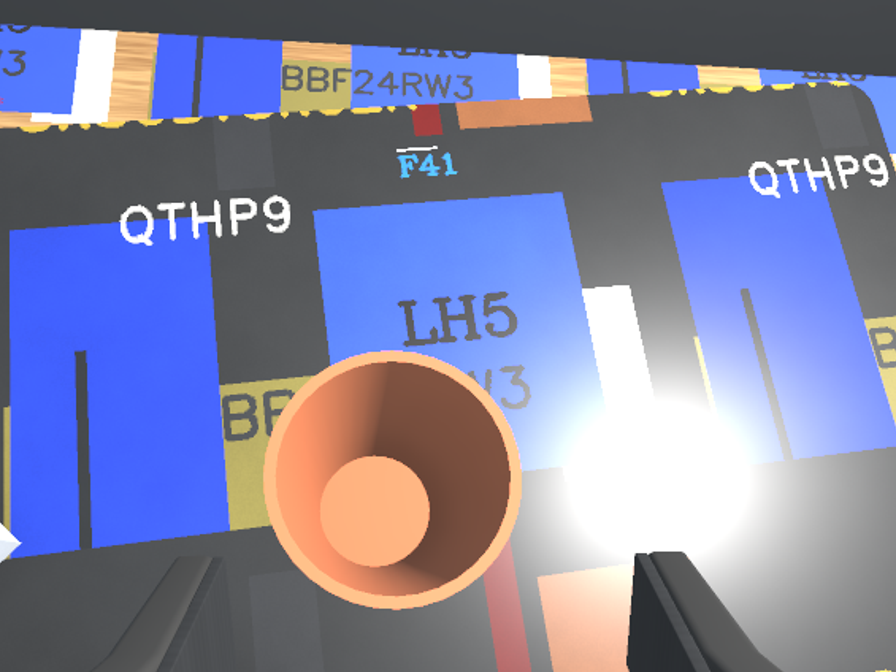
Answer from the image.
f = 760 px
Looking through the wrist camera, the vertical separation between the gripper's forward line and the point at (x=828, y=634) is 9.6 cm down.
Looking down the gripper's axis, the fingertips are behind the cup by 13.7 cm.
The left/right displacement of the cup relative to the tool tip is 1.2 cm to the left.
